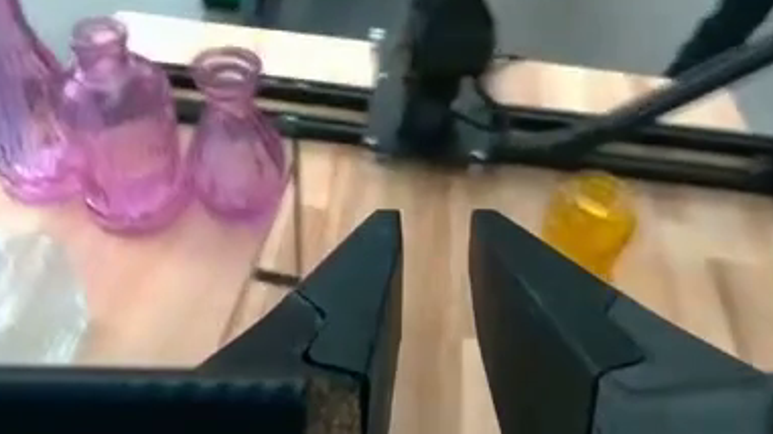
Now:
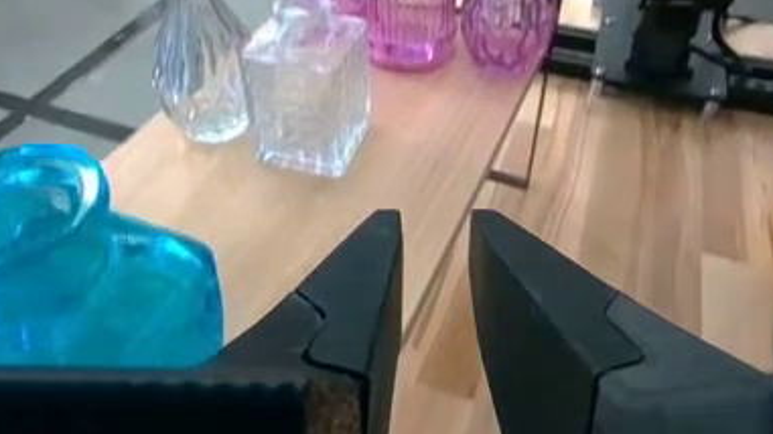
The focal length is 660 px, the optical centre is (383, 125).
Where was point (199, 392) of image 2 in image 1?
on the gripper
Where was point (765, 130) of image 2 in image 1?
[525, 184]
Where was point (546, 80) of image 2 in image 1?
[321, 149]
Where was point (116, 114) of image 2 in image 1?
out of view
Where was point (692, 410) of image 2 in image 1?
on the gripper
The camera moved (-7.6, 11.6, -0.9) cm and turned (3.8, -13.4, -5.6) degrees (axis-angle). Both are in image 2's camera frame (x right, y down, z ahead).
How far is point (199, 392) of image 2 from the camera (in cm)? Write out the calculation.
Same point in image 1: it moves with the camera, so can't triangulate
Estimated depth ~ 3.5 cm
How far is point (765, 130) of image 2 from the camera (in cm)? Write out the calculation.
Same point in image 1: (525, 184)
Lens distortion: small
Without the rotation = (525, 184) rotated by (-3.8, 13.4, 5.6) degrees = (691, 258)
Disparity in y = 258 - 130 = 128 px
Pixels from centre = 258 - 125 = 133 px
Depth = (focal length * move down - pixels from centre * move ahead) / disparity = (660 * 11.6 - 133 * (-0.9)) / 128 = (7656 - (-119.7)) / 128 = 7775.7 / 128 = 60.7 cm
